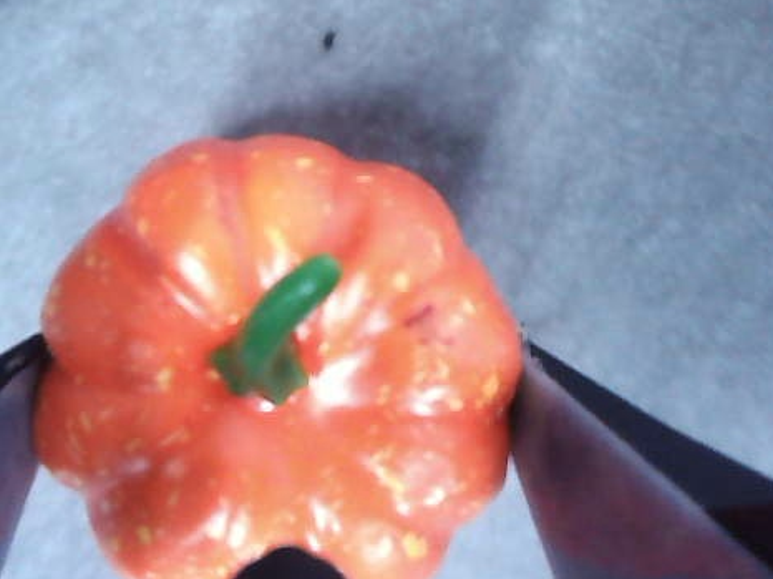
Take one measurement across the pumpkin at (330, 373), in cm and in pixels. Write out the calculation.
Real span ≈ 6.5 cm
Opposite edges: (53, 357), (515, 385)
Apparent span = sqrt((515 - 53)^2 + (385 - 357)^2) = 463 px
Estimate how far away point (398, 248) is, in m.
0.106
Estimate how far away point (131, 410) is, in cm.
9.8
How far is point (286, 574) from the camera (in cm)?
6.7
